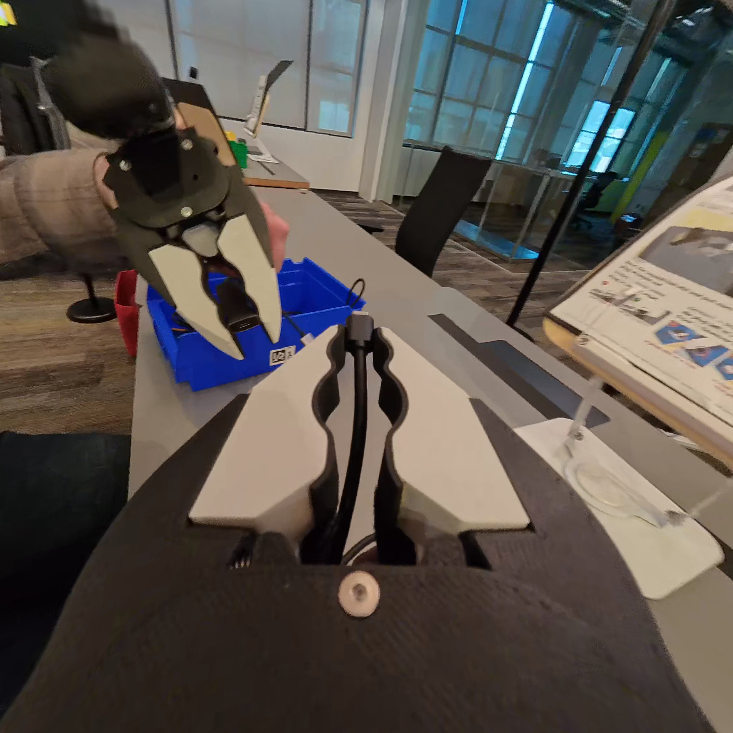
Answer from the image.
Seen from the camera, which is farther off, pixel x=252, y=534 or pixel x=726, y=179?
Answer: I think pixel x=726, y=179.
Find the distance between pixel x=629, y=143 and the camera.
Answer: Approximately 481.0 cm.
Tell me which of pixel x=462, y=273 and pixel x=148, y=570 is more distant from the lens.
Answer: pixel x=462, y=273
Which one is deeper in the image, pixel x=88, y=312 or pixel x=479, y=445?
Answer: It would be pixel x=88, y=312.
How far are pixel x=726, y=179 and pixel x=479, y=445 from each other?
Answer: Looks like 58.5 cm.
Distance between pixel x=629, y=143 and pixel x=252, y=534 please
Answer: Around 681.1 cm.
